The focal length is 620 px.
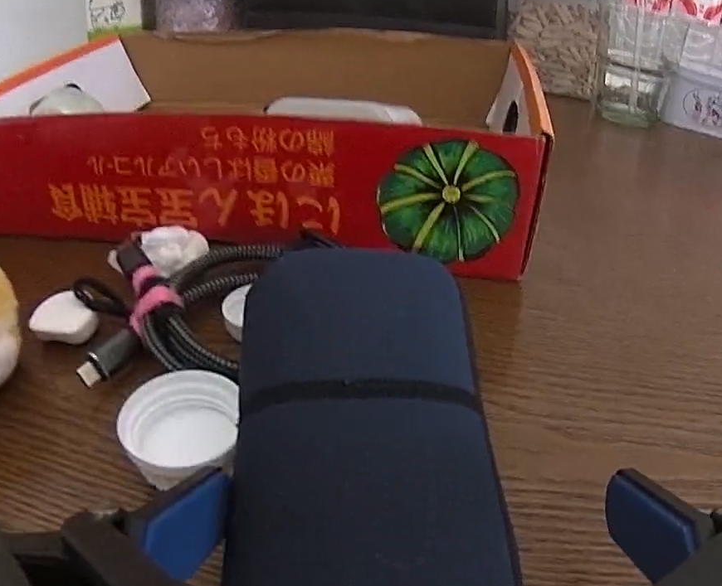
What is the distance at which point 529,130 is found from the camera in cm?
27.0

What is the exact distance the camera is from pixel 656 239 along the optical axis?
0.326m

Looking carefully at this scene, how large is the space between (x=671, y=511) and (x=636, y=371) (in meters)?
0.143

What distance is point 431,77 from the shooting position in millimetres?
452

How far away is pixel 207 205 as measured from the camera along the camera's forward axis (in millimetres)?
282

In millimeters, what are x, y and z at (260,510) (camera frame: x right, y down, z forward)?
(-24, 50, 138)

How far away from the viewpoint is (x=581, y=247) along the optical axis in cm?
31.3

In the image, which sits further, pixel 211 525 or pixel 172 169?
pixel 172 169

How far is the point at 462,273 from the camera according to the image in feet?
0.924

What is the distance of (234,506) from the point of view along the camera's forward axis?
143mm

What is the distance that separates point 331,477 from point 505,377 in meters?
0.105

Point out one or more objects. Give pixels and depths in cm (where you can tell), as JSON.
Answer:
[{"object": "white earbud case", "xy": [61, 317], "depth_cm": 23.2}, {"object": "braided cable", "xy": [173, 311]}, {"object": "white cap", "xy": [178, 427], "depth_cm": 18.0}, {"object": "dark blue pouch", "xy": [364, 418], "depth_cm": 15.5}]

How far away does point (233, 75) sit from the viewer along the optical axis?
18.84 inches

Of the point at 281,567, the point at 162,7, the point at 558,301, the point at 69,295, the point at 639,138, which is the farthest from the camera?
the point at 162,7

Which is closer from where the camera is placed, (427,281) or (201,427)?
(201,427)

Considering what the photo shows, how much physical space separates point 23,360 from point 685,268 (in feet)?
1.066

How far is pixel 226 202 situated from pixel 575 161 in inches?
10.58

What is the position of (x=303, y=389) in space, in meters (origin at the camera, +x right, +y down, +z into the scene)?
(-0.015, 0.025, 0.161)
